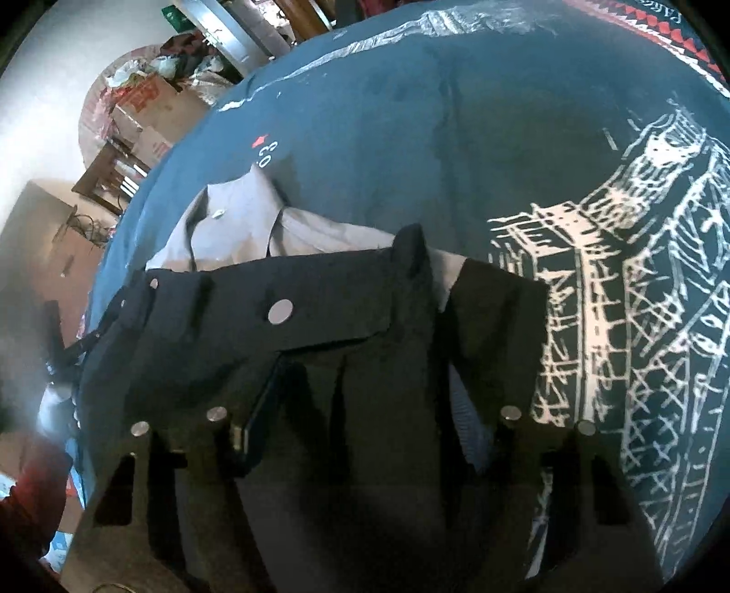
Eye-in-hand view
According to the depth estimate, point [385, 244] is 5 in from the camera.
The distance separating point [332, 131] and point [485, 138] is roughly 5 in.
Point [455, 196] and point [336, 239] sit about 3 in from each other.
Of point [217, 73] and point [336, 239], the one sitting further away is point [217, 73].
